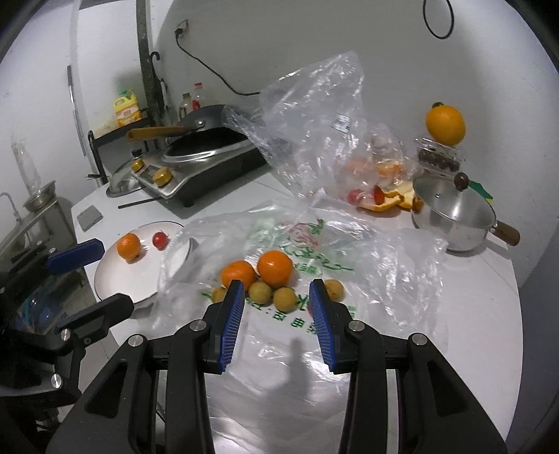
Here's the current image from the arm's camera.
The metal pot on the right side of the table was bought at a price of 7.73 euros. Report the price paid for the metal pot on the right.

7.73 euros

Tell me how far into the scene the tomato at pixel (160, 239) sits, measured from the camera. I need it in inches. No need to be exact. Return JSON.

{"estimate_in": 12}

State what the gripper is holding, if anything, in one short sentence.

The gripper's fingers are open and it isn't holding anything.

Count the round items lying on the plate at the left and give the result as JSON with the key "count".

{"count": 2}

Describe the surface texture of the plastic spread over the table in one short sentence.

It is clear and crinkled, with small whitish specks.

